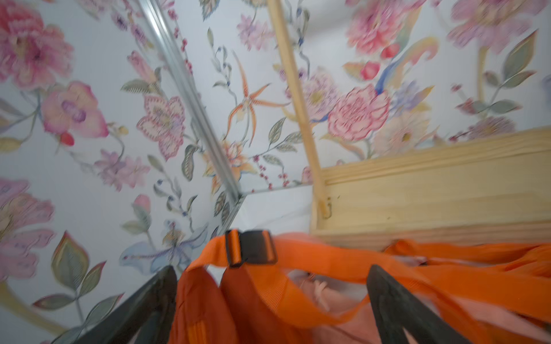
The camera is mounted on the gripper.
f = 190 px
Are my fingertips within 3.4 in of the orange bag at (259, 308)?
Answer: No
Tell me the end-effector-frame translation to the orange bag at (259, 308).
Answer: 0.6 in left, 5.7 in down, 2.6 in forward
